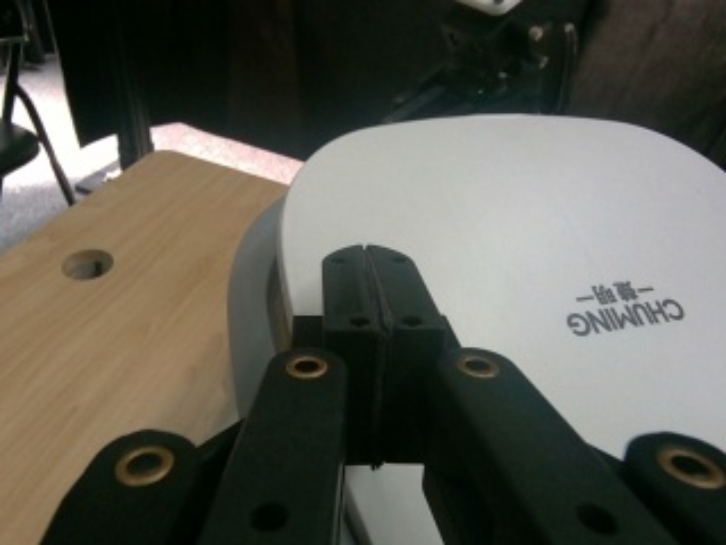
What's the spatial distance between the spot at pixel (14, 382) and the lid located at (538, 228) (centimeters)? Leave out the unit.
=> 40.4
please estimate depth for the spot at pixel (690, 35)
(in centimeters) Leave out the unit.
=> 107.6
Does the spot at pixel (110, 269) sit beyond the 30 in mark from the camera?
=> no
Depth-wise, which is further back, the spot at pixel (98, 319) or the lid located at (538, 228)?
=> spot at pixel (98, 319)
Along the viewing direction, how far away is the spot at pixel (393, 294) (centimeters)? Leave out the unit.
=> 8.9
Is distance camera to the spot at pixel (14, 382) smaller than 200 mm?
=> no
